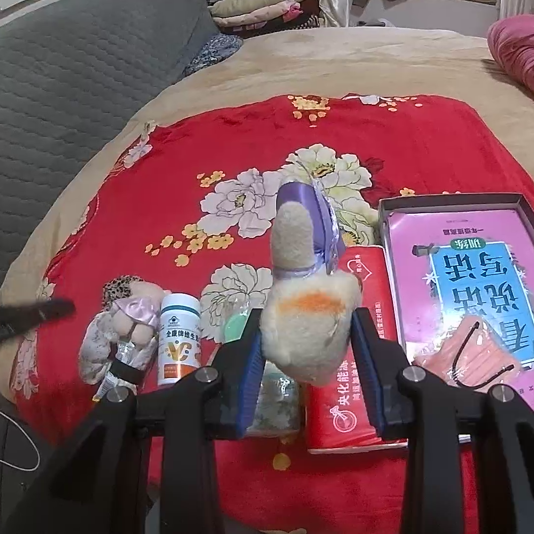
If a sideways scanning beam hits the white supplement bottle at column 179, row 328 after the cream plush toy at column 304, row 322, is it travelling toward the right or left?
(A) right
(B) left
(B) left
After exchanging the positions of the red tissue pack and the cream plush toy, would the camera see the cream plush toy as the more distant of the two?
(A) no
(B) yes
(B) yes
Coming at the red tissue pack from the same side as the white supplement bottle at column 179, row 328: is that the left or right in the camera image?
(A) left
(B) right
(A) left
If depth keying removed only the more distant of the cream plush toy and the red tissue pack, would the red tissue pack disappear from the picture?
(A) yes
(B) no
(A) yes
